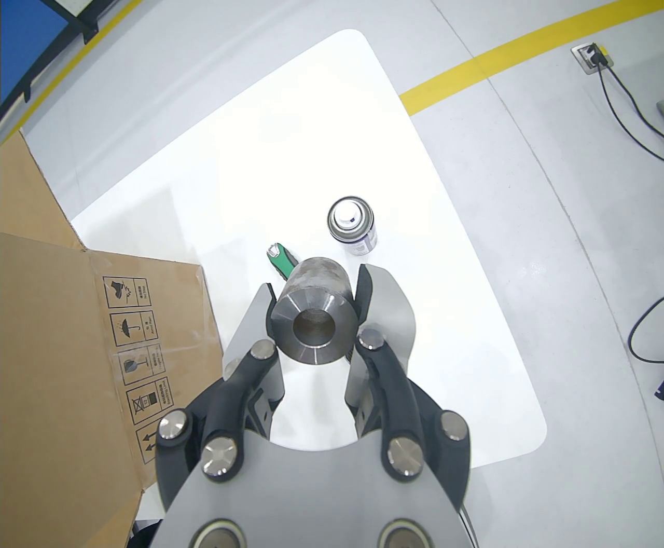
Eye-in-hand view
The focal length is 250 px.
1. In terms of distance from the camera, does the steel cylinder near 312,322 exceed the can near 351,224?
No
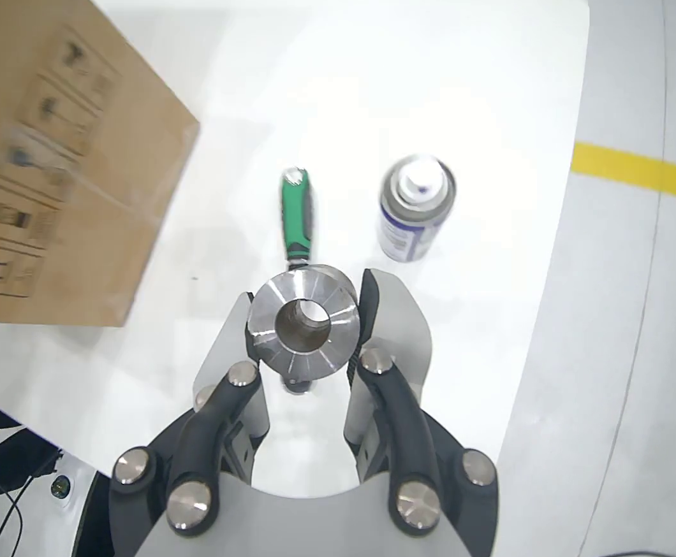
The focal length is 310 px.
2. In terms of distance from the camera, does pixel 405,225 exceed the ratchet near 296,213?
No
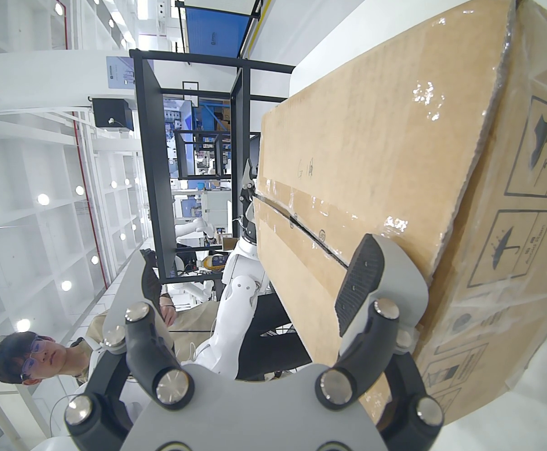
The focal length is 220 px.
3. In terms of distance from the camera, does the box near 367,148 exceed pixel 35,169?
No
